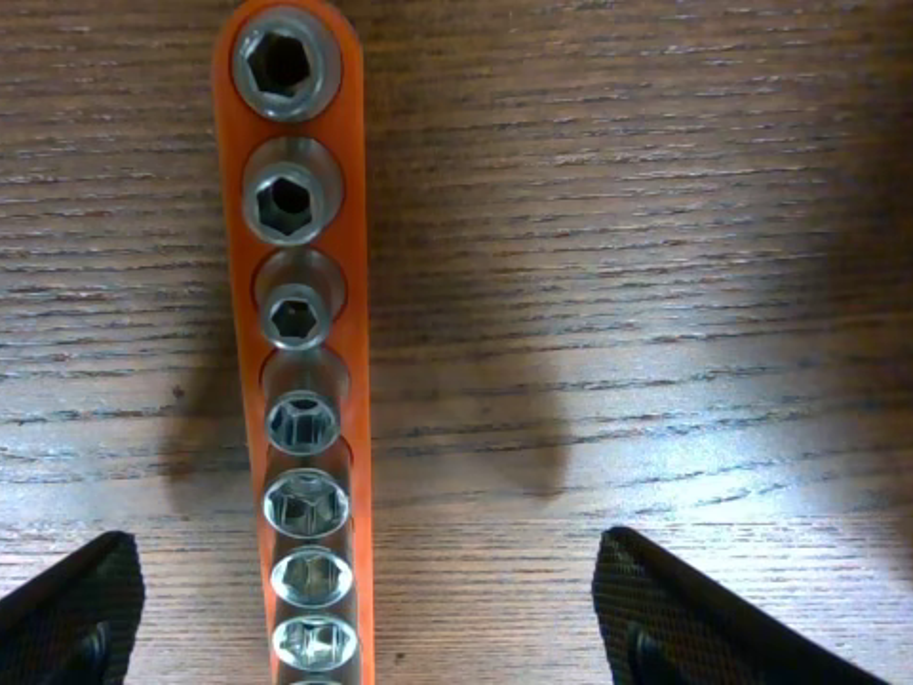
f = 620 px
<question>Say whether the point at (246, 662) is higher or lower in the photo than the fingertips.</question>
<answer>lower</answer>
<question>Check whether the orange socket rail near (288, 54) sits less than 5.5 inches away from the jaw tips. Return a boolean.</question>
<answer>true</answer>
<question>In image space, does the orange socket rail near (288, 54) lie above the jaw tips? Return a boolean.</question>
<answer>true</answer>
